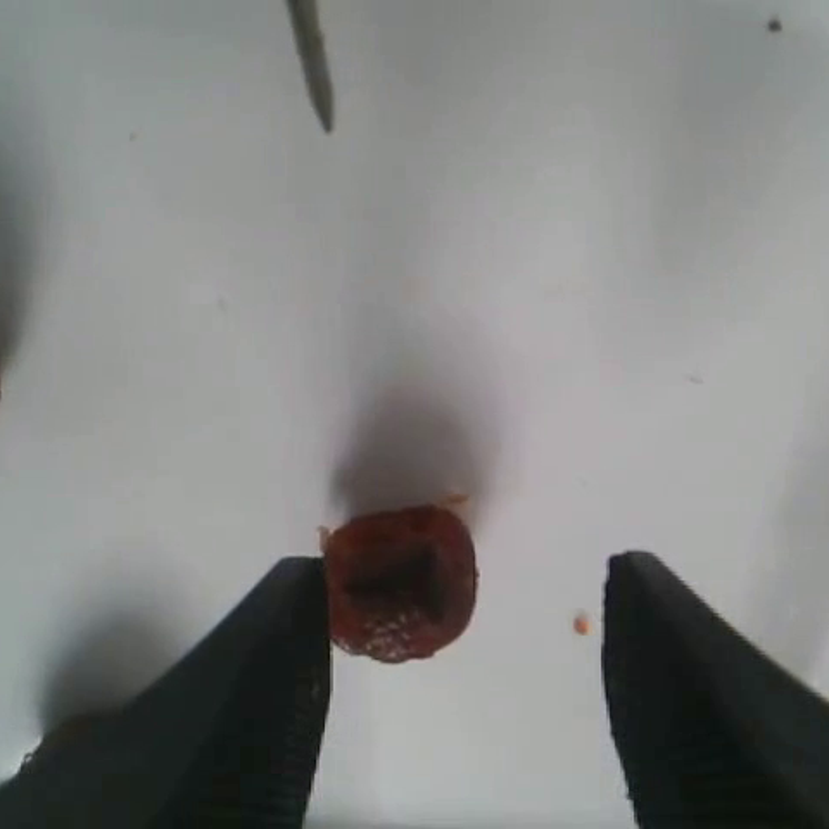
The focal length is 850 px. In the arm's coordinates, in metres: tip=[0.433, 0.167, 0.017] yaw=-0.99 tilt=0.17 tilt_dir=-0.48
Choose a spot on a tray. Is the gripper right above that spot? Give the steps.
Tray: pixel (686, 258)
Where the gripper would land: (454, 570)
Gap right in the image ≈ 0.042 m
Gap up in the image ≈ 0.046 m
Image right, in the arm's axes = (cos(yaw), sin(yaw)) = (cos(-0.99), sin(-0.99)) = (0.549, -0.836)
Image up, in the arm's axes = (-sin(yaw), cos(yaw)) = (0.836, 0.549)
Move = gap right × image right + gap up × image up = 0.042 × (0.549, -0.836) + 0.046 × (0.836, 0.549) = (0.062, -0.010) m
Goal = tip + move = (0.433, 0.167) + (0.062, -0.010) = (0.495, 0.157) m
Distance to move = √(0.062² + (-0.010)²) = 0.063 m
Lined up (within 0.02 m)? 0.063 ≥ 0.02, so no
